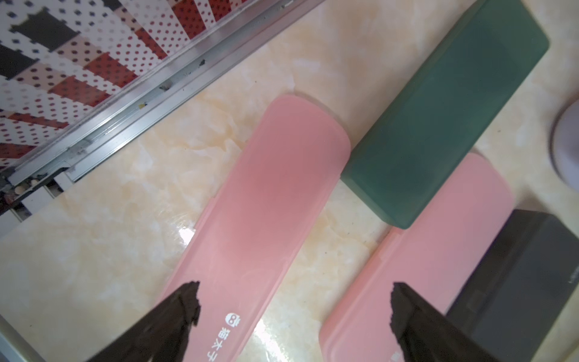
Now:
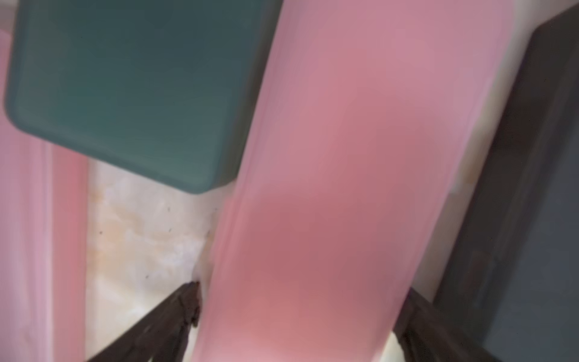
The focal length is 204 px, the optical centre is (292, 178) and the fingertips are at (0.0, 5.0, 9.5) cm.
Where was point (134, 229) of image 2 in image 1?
[331, 226]
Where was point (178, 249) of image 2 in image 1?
[347, 244]
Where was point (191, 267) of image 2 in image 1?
[350, 255]
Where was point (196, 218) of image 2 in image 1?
[363, 233]
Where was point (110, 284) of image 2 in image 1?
[304, 250]
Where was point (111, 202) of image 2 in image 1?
[327, 209]
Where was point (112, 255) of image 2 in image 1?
[313, 235]
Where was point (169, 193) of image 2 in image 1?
[356, 216]
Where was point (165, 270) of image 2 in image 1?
[336, 252]
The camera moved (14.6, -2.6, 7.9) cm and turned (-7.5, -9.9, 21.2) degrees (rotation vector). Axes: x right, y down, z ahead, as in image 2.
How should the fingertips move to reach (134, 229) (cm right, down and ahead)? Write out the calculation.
Same point in image 1: (331, 226)
Lens distortion: small
With the camera's turn undone = (331, 226) rotated by (7.5, 9.9, -21.2) degrees = (378, 176)
Parallax in x = 378 - 134 = 244 px
Pixels from centre = 378 - 292 = 86 px
Depth = (focal length * move right - pixels from centre * move ahead) / parallax = (204 * 14.6 - 86 * 7.9) / 244 = (2978.4 - 679.4) / 244 = 2299 / 244 = 9.4 cm
Right of the camera: about -7.3 cm
Down from the camera: about 2.2 cm
Offset = (right, down, depth) - fingertips = (-7.3, 2.2, 9.4) - (0.0, 5.0, 9.5) = (-7.3, -2.8, -0.1) cm
Between the fingers? no
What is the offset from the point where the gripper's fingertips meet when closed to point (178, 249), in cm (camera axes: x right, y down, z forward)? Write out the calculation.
Same point in image 1: (347, 244)
Lens distortion: small
With the camera's turn undone = (347, 244) rotated by (7.5, 9.9, -21.2) degrees = (401, 188)
Parallax in x = 401 - 178 = 223 px
Pixels from centre = 401 - 292 = 109 px
Depth = (focal length * move right - pixels from centre * move ahead) / parallax = (204 * 14.6 - 109 * 7.9) / 223 = (2978.4 - 861.1) / 223 = 2117.3 / 223 = 9.5 cm
Right of the camera: about -5.3 cm
Down from the camera: about 3.1 cm
Offset = (right, down, depth) - fingertips = (-5.3, 3.1, 9.5) - (0.0, 5.0, 9.5) = (-5.3, -1.9, 0.0) cm
Between the fingers? no
